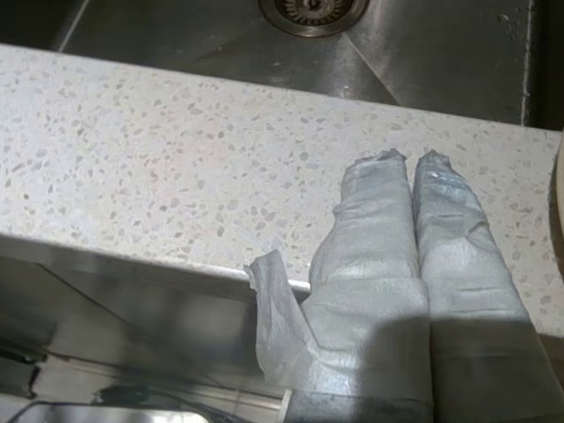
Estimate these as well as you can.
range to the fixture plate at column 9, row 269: Fixture plate not found
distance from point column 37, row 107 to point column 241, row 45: 33cm
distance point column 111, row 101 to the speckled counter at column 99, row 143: 2cm
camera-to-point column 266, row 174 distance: 24cm
